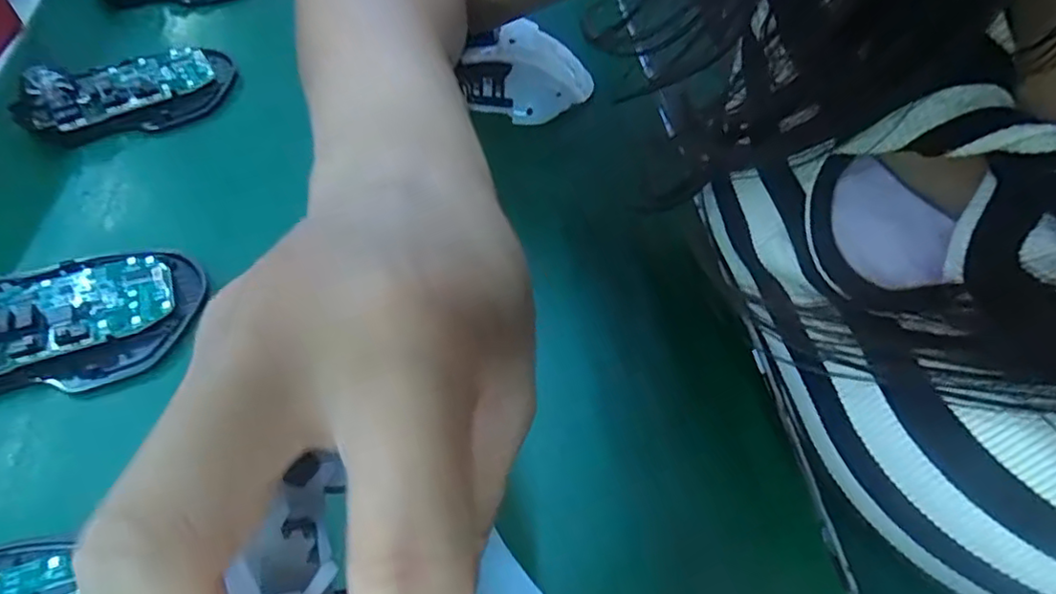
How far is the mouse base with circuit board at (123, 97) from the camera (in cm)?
35.7
